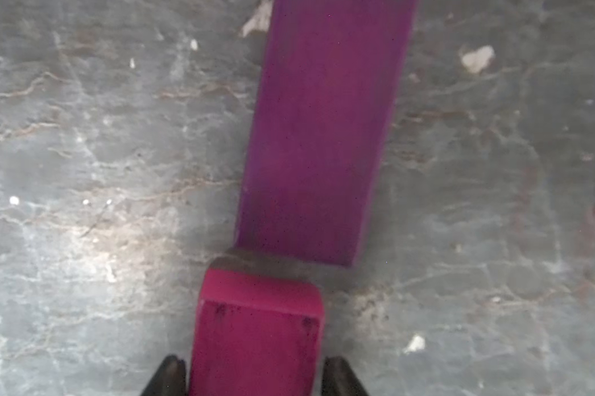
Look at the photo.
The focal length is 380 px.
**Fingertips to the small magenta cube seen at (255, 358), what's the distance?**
10 mm from the fingertips.

